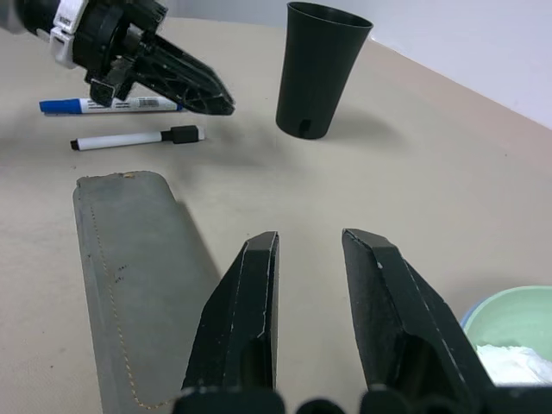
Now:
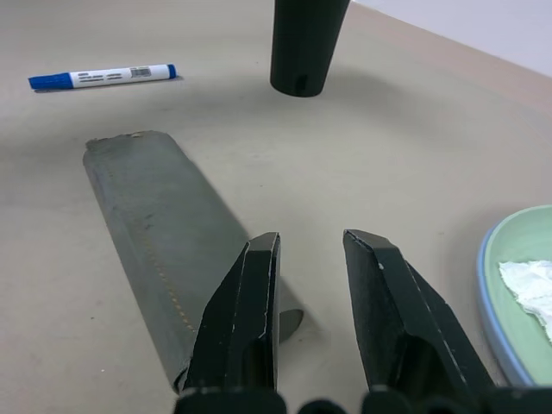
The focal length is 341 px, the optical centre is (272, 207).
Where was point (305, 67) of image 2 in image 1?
[310, 110]
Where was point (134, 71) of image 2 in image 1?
[142, 101]
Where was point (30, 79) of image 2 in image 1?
[41, 103]
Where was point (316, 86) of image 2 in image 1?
[320, 128]
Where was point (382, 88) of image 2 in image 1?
[388, 134]
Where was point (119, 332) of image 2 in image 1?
[75, 385]
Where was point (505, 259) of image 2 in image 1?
[485, 340]
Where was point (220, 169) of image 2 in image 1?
[209, 212]
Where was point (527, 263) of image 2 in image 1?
[507, 348]
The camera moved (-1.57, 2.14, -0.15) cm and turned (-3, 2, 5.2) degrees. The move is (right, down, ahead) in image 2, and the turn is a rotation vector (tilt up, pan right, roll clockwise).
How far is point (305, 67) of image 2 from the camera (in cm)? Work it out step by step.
Same point in image 1: (310, 110)
Lens distortion: small
With the camera's turn undone = (310, 110) rotated by (3, -2, -5.2) degrees = (289, 88)
Disparity in y = 88 - 67 = 21 px
Pixels from centre = 88 - 207 = -119 px
Depth = (focal length * move down - pixels from centre * move ahead) / disparity = (341 * 2.14 - (-119) * (-0.15)) / 21 = (729.74 - 17.85) / 21 = 711.89 / 21 = 33.9 cm
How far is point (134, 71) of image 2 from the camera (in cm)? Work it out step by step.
Same point in image 1: (142, 101)
Lens distortion: small
With the camera's turn undone = (142, 101) rotated by (3, -2, -5.2) degrees = (116, 93)
Disparity in y = 93 - 71 = 22 px
Pixels from centre = 93 - 207 = -114 px
Depth = (focal length * move down - pixels from centre * move ahead) / disparity = (341 * 2.14 - (-114) * (-0.15)) / 22 = (729.74 - 17.1) / 22 = 712.64 / 22 = 32.4 cm
